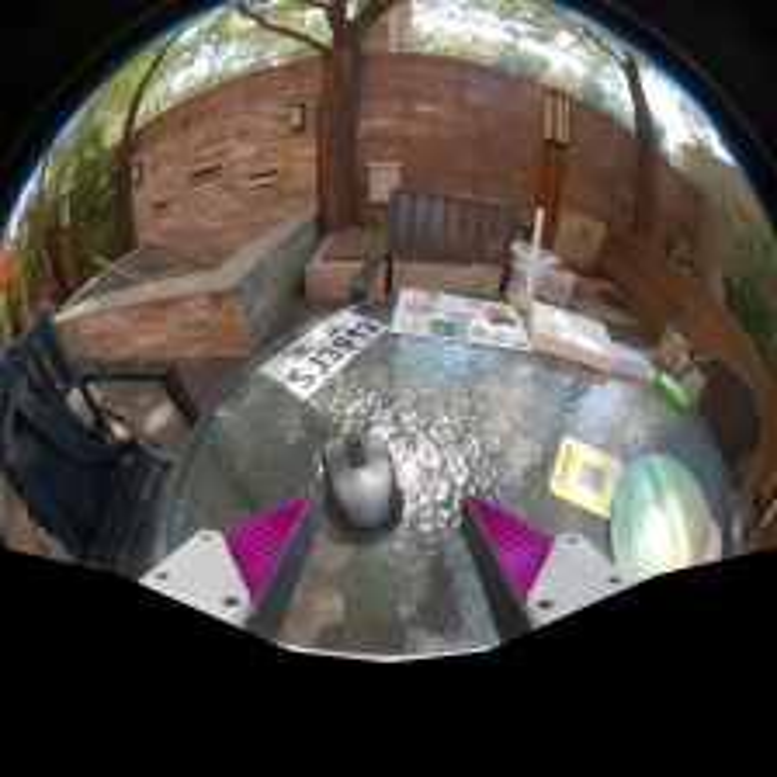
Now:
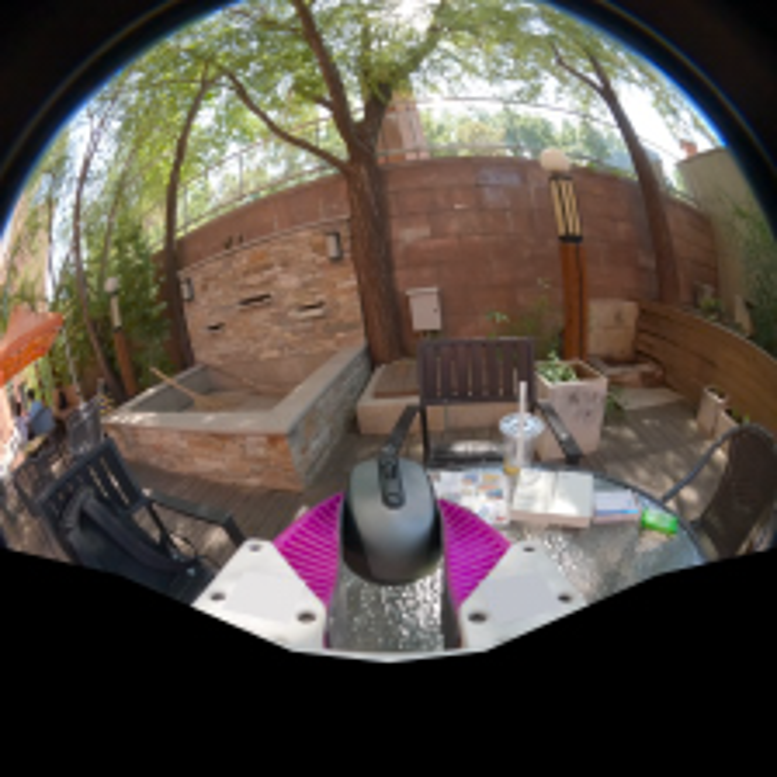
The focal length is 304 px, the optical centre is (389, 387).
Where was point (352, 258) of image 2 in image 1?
[315, 128]
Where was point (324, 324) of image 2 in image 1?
[275, 192]
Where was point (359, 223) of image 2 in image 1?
[328, 97]
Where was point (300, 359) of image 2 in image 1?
[245, 227]
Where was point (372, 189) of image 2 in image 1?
[350, 70]
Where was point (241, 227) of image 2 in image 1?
[201, 107]
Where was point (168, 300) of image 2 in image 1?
[116, 187]
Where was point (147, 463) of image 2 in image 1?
[88, 356]
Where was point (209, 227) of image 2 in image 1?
[168, 112]
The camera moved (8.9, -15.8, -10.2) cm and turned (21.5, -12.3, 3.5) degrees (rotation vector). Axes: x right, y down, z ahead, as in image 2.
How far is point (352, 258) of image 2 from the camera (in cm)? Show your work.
Same point in image 1: (315, 128)
Lens distortion: too large to triangulate
Estimated depth ≈ 296.5 cm
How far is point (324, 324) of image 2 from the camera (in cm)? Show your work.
Same point in image 1: (275, 192)
Lens distortion: too large to triangulate
Estimated depth ≈ 328.9 cm
